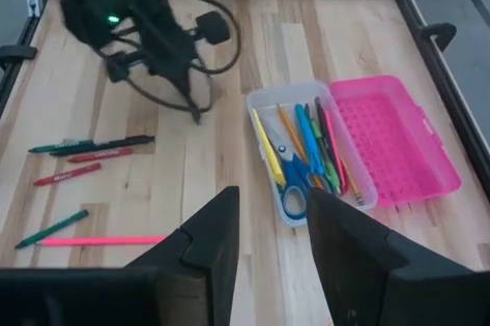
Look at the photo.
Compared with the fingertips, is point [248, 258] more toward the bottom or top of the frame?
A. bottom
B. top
A. bottom
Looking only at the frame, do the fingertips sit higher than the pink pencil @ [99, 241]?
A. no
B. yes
B. yes
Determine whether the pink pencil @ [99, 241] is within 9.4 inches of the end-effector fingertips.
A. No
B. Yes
A. No
